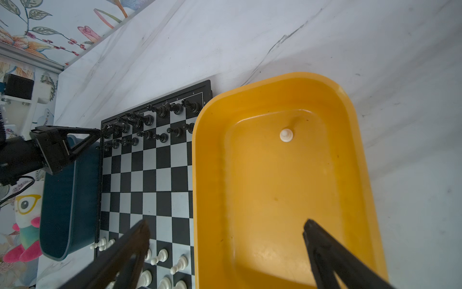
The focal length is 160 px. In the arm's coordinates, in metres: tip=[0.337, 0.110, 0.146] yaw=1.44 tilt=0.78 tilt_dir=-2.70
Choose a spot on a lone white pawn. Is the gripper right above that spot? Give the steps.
Lone white pawn: at (286, 135)
Where the gripper would land: (270, 194)
Gap right in the picture ≈ 0.026 m
Gap up in the picture ≈ 0.068 m
Picture right, in the arm's axes = (cos(yaw), sin(yaw)) = (cos(1.44), sin(1.44)) = (0.130, 0.991)
Picture up, in the arm's axes = (-sin(yaw), cos(yaw)) = (-0.991, 0.130)
Move = gap right · picture right + gap up · picture up = 0.026 · (0.130, 0.991) + 0.068 · (-0.991, 0.130) = (-0.064, 0.035) m
Goal = tip + move = (0.337, 0.110) + (-0.064, 0.035) = (0.273, 0.145) m
Length of the move = √((-0.064)² + 0.035²) = 0.073 m
Lined up (within 0.02 m)? 0.073 ≥ 0.02, so no
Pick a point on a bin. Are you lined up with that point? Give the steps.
Bin: at (350, 125)
Where the gripper would land: (270, 194)
Gap right in the picture ≈ 0.078 m
Gap up in the picture ≈ 0.063 m
Picture right, in the arm's axes = (cos(yaw), sin(yaw)) = (cos(1.44), sin(1.44)) = (0.130, 0.991)
Picture up, in the arm's axes = (-sin(yaw), cos(yaw)) = (-0.991, 0.130)
Move = gap right · picture right + gap up · picture up = 0.078 · (0.130, 0.991) + 0.063 · (-0.991, 0.130) = (-0.052, 0.085) m
Goal = tip + move = (0.337, 0.110) + (-0.052, 0.085) = (0.285, 0.195) m
Length of the move = √((-0.052)² + 0.085²) = 0.100 m
Lined up (within 0.02 m)? 0.100 ≥ 0.02, so no
